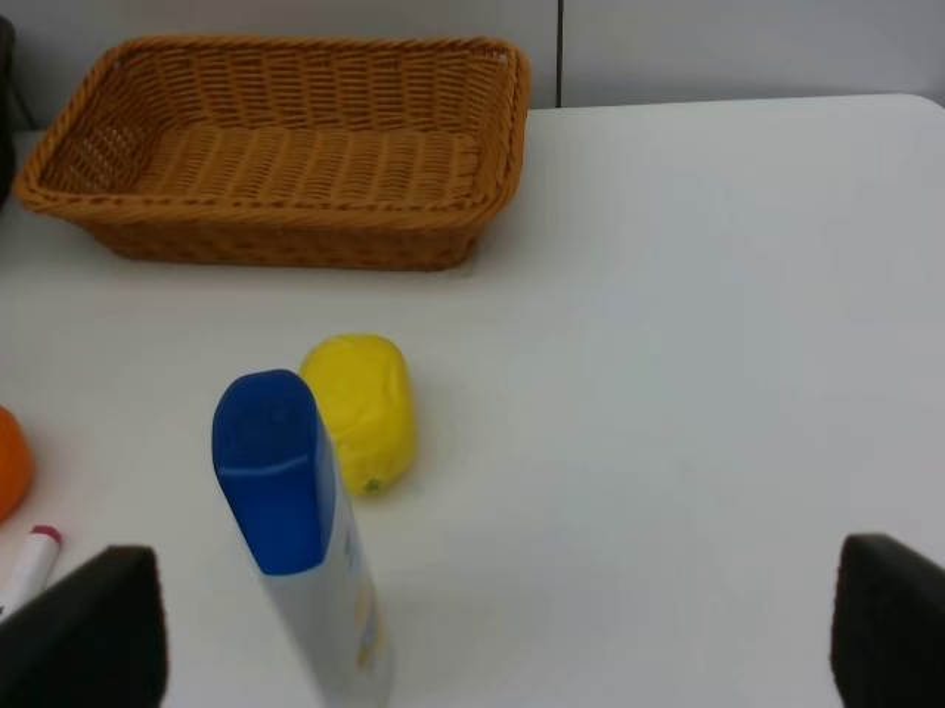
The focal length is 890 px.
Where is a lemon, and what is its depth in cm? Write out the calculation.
Pixel: (356, 375)
Edge pixels: (340, 337), (397, 476)
Size in the image = √((397 - 340)² + (476 - 337)²) = 150 px
True size ≈ 7.6 cm
Distance = focal length · true size / size in the image = 890 · 7.6 / 150 = 45.1 cm
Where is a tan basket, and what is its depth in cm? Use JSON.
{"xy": [340, 154], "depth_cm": 64.3}
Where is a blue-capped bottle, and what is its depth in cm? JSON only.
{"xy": [273, 453], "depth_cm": 24.8}
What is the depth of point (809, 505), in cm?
42.7
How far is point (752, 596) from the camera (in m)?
0.397
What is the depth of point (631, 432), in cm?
46.3
